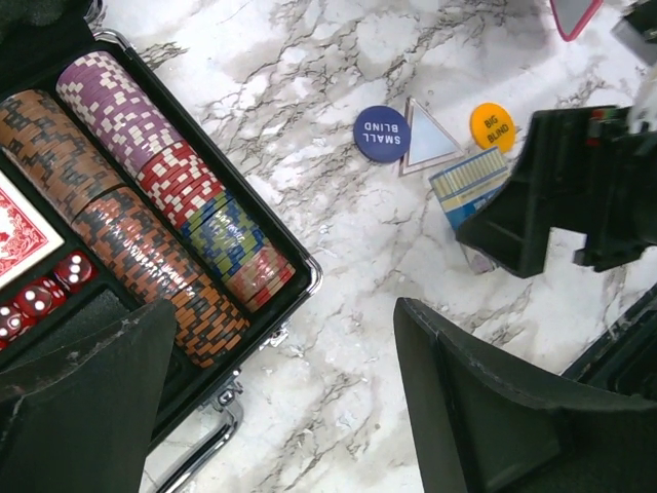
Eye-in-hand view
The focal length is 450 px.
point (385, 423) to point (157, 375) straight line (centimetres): 23.8
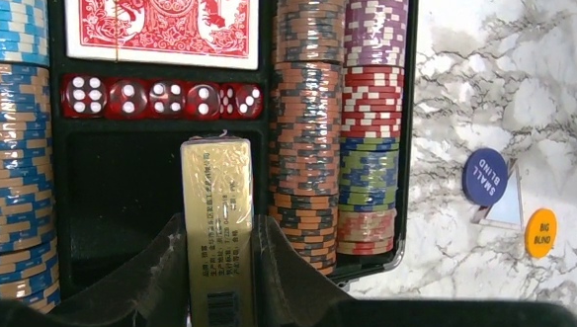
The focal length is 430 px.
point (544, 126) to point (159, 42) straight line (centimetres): 37.8
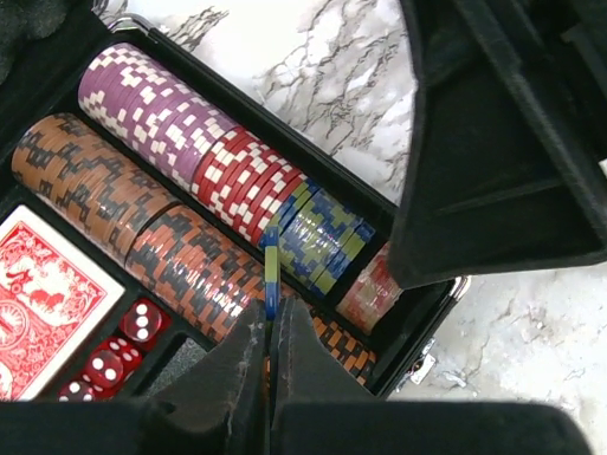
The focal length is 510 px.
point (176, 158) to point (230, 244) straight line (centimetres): 4.3
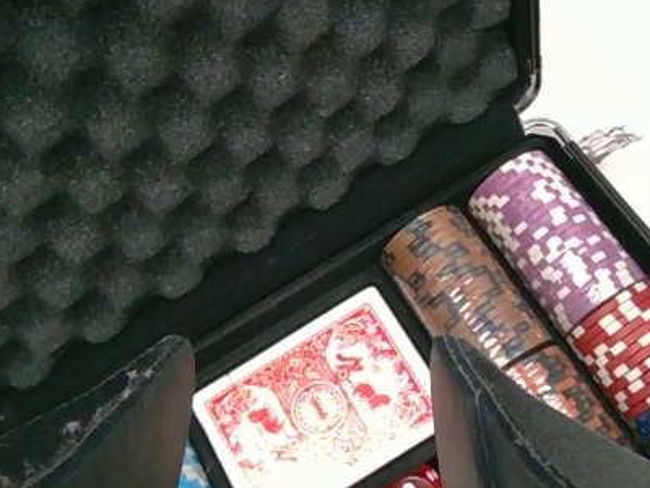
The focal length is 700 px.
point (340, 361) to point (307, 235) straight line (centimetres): 5.4
